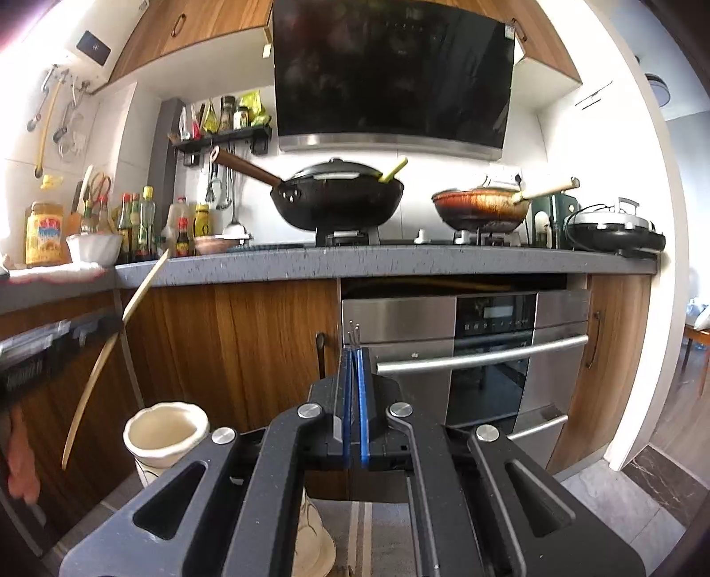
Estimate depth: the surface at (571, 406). Relative to the camera, the surface at (571, 406) sits at a depth of 50 centimeters.
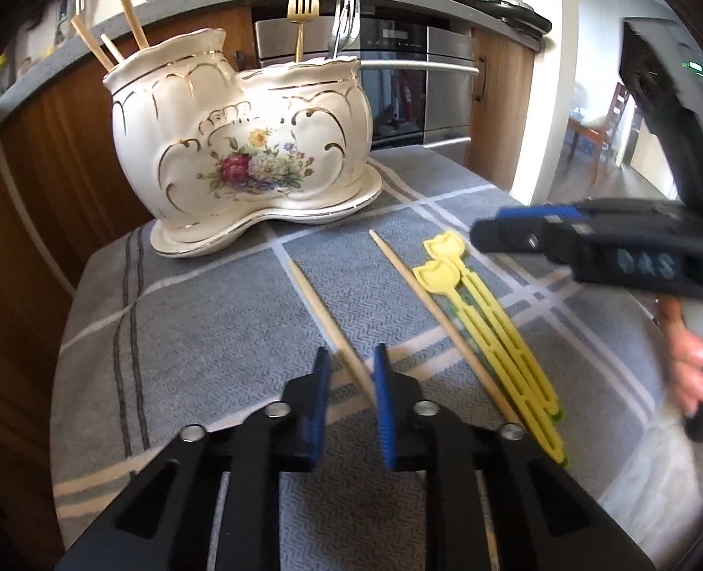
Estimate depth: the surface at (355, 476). Relative to the camera, the surface at (355, 476) sits at a depth of 9 centimeters.
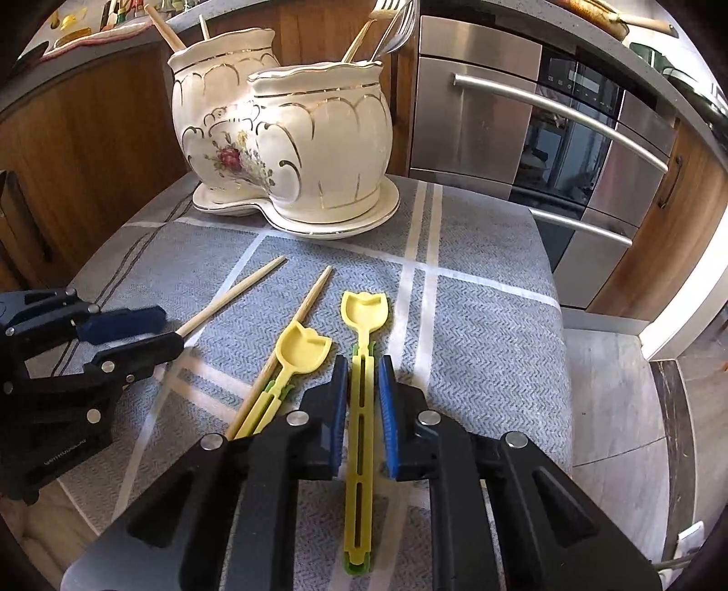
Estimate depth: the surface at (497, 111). Relative to the camera, the surface at (497, 111) sits at a depth of 34 centimeters.
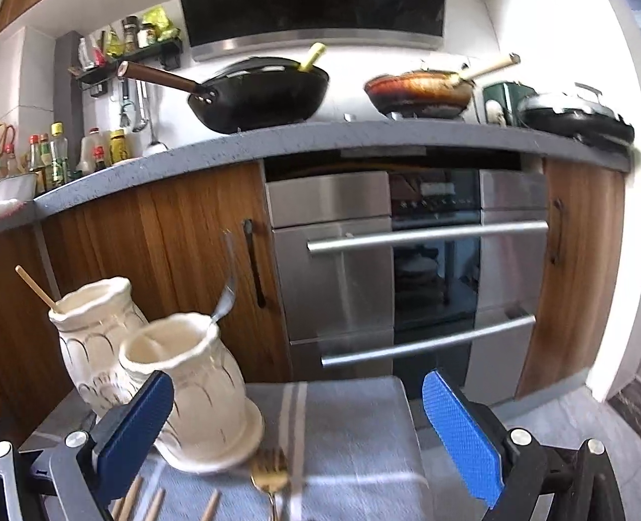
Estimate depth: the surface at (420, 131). Relative to the camera, the surface at (420, 131) sits at a depth of 45 centimeters.
